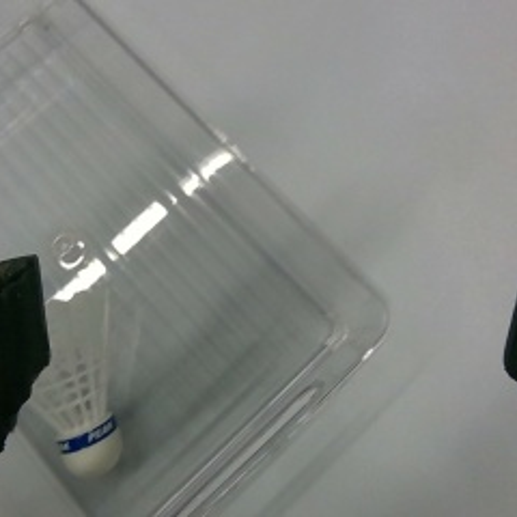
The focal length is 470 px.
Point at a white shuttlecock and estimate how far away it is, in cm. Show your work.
Position in the image: (70, 399)
Opposite edges: (65, 303), (81, 474)
Span in pixels = sqrt((81 - 65)^2 + (474 - 303)^2) = 172 px
True span: about 8.1 cm
Depth = focal length * true span / span in pixels = 470 * 8.1 / 172 = 22.1 cm
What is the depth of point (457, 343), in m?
0.23
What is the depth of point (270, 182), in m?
0.24
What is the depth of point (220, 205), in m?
0.24
